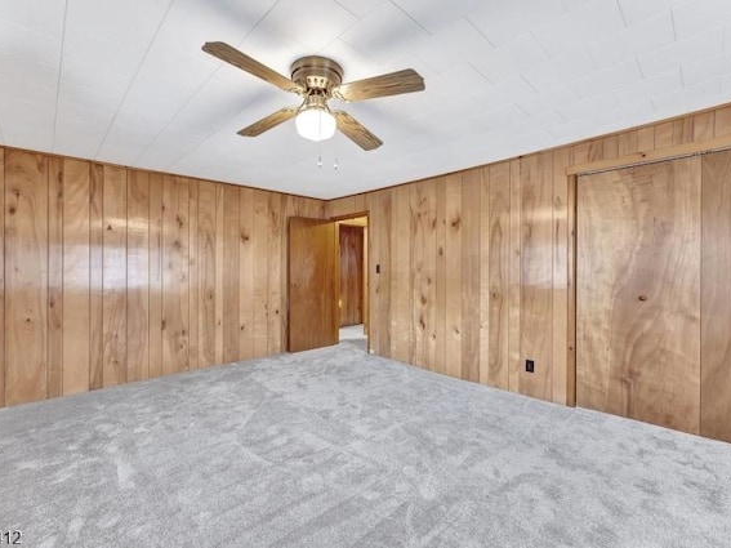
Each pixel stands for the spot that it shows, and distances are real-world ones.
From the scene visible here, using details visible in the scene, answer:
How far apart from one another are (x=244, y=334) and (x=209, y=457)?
2.53 m

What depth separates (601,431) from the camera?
2.60m

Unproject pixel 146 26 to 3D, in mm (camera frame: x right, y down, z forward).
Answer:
(-987, -1112, 1540)

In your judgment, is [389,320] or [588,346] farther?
[389,320]

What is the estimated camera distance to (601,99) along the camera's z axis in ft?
7.38

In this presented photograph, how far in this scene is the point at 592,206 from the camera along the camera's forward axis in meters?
3.00

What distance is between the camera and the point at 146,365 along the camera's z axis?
3.85 m

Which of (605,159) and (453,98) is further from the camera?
(605,159)

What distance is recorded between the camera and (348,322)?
24.9 ft

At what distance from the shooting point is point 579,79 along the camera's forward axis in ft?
6.59

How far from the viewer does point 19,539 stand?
5.04 ft

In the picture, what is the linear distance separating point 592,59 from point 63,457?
3925 millimetres

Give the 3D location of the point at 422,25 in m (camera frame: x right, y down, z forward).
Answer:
(0.25, -1.12, 1.54)

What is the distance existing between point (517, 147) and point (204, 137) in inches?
108

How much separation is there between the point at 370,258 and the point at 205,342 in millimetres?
2441

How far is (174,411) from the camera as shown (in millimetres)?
2917

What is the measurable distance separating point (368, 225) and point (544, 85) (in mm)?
3157

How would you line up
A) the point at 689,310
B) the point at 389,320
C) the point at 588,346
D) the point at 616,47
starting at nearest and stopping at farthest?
the point at 616,47
the point at 689,310
the point at 588,346
the point at 389,320

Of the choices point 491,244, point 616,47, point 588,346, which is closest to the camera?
point 616,47

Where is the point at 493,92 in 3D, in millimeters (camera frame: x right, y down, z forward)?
(793, -1129, 2136)

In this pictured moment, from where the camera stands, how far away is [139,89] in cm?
208

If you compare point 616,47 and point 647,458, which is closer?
point 616,47

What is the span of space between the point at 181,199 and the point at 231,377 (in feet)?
7.20
